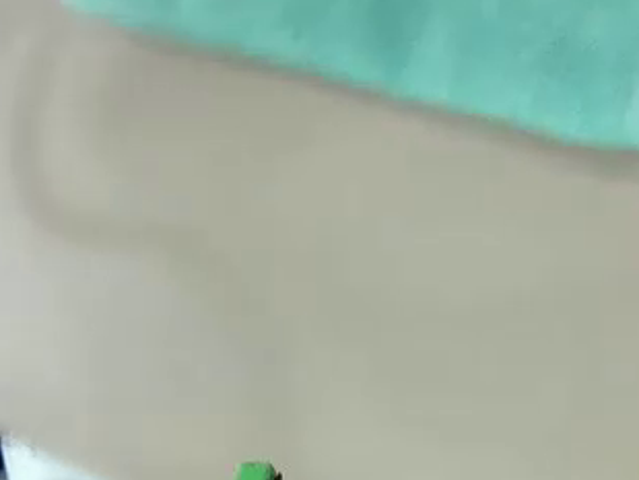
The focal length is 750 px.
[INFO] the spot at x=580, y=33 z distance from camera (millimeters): 304
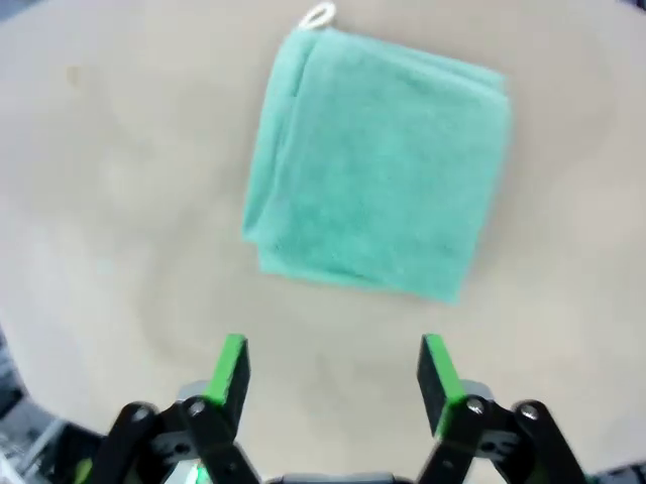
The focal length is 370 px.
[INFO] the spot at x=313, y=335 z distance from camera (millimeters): 331
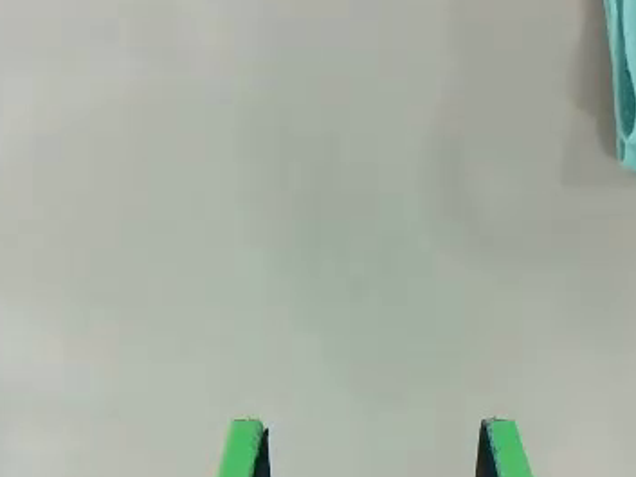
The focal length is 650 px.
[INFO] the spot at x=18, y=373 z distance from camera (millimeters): 424
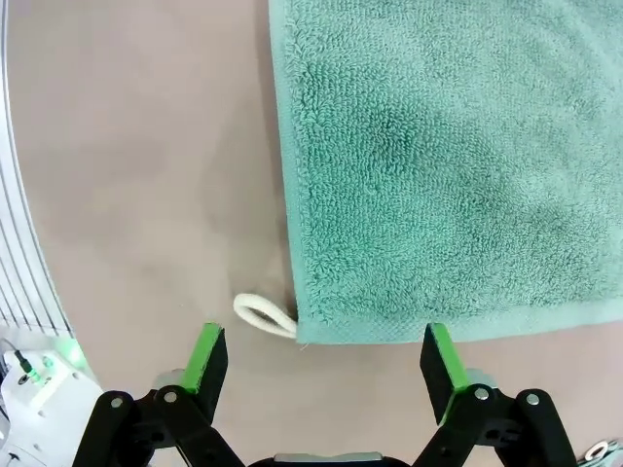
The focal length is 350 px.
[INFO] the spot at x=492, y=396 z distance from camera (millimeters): 91
